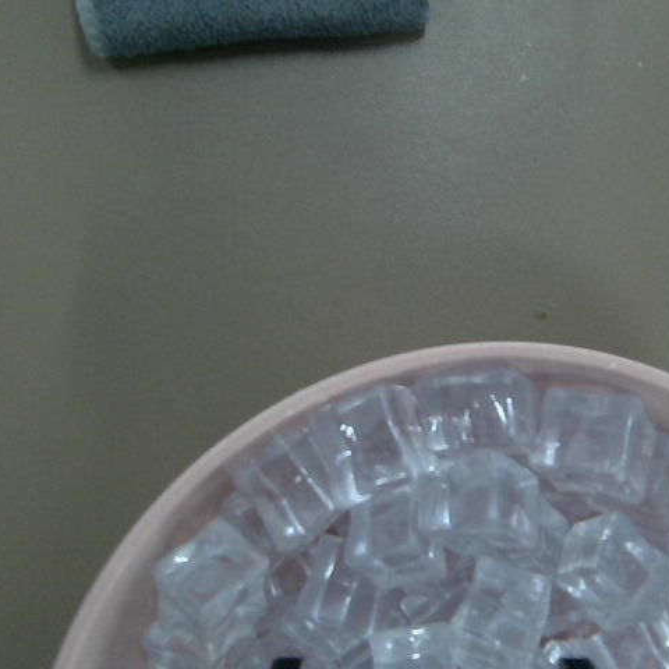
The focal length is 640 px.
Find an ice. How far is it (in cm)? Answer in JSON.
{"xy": [619, 577], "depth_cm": 16.7}
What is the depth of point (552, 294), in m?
0.243
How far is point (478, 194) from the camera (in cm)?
24.2
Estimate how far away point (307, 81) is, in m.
0.238
